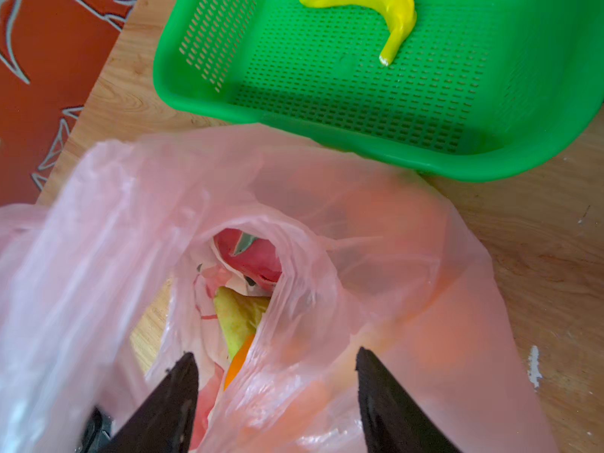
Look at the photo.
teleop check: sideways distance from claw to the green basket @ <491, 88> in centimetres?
20.6 centimeters to the right
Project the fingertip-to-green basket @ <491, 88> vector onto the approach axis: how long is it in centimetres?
around 20.3 centimeters
